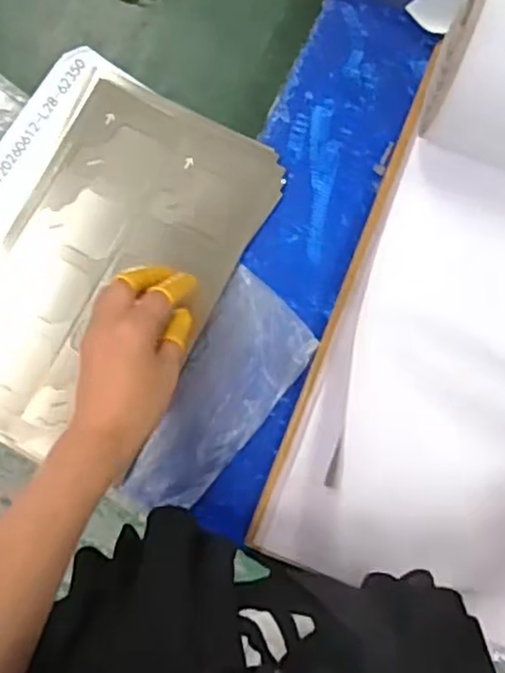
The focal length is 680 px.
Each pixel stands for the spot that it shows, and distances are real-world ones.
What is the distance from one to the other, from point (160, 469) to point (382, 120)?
14.06 inches

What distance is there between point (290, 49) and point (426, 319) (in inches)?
10.44

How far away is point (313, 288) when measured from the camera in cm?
58.9

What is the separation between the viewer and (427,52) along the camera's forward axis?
0.589m

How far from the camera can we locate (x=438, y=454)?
0.579 m

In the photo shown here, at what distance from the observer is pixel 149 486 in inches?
22.75

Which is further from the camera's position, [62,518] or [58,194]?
[58,194]

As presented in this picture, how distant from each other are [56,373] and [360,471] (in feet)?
0.873

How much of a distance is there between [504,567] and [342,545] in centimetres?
14.9

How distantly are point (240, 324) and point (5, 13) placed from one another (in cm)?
35.1

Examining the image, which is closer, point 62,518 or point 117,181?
point 62,518

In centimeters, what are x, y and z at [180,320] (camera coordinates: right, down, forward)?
(-5.3, -1.2, 50.3)

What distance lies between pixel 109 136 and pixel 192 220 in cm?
10.2

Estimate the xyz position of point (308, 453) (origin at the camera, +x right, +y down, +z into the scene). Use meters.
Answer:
(0.046, 0.095, 0.571)

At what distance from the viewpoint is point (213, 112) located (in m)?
0.582

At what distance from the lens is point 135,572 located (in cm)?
50.0

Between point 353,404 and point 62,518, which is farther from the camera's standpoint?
point 353,404

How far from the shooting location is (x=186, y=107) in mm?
571

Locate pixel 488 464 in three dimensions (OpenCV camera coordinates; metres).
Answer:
(0.195, 0.105, 0.581)

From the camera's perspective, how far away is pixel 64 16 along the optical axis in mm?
583

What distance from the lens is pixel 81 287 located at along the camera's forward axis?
0.583 m
